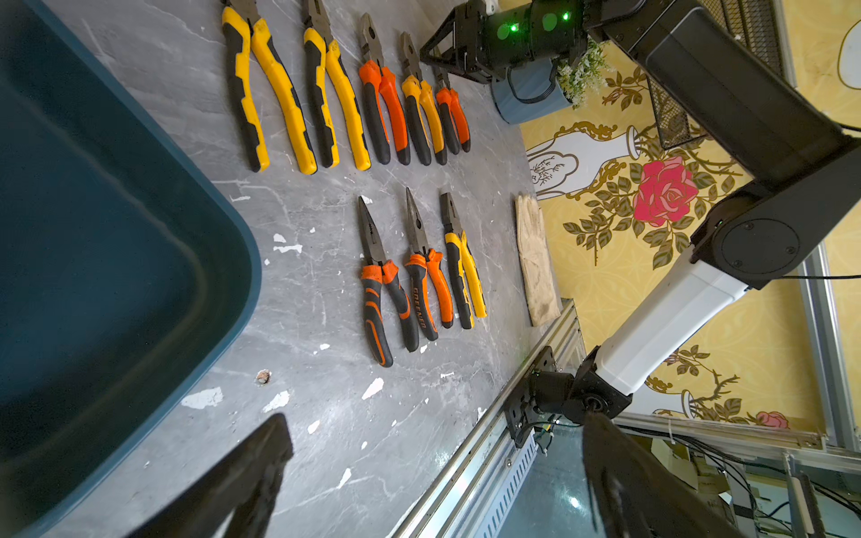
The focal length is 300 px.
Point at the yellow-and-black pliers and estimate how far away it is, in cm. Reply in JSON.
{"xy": [462, 262], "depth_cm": 42.0}
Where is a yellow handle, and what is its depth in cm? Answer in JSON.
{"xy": [261, 38], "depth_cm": 24.7}
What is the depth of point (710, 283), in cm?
29.0
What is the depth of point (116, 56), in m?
0.191
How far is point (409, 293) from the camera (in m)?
0.348
